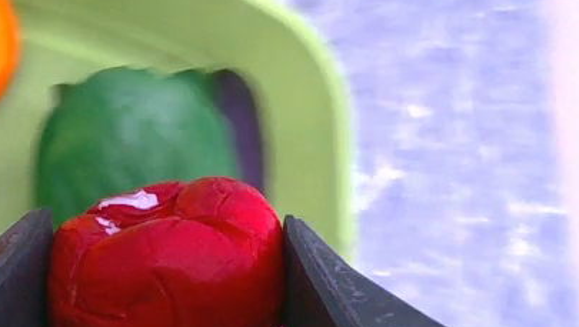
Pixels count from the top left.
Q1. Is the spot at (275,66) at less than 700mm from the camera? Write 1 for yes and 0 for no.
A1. 1

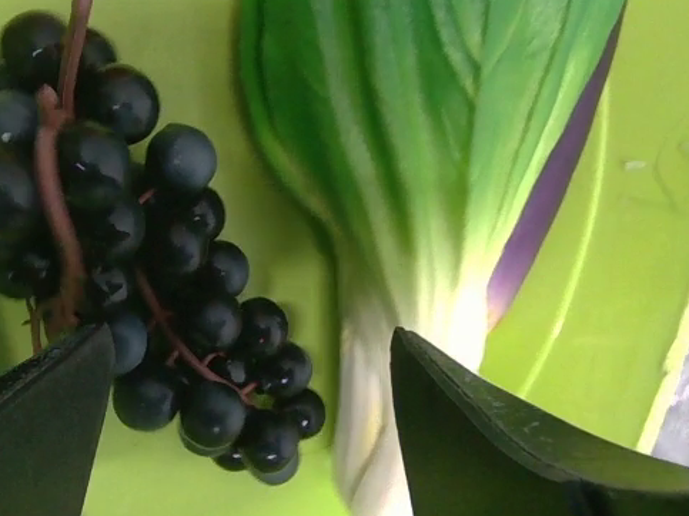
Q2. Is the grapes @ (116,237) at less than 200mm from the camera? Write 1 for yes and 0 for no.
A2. 1

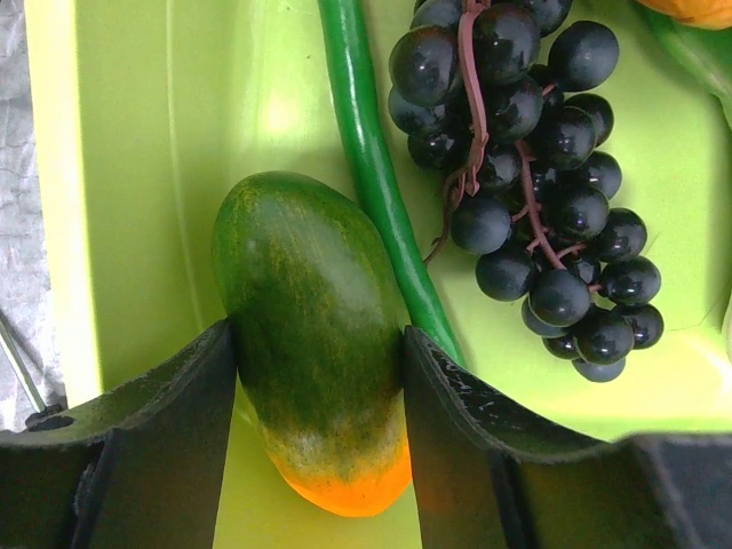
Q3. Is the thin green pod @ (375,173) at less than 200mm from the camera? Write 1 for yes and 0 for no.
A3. 1

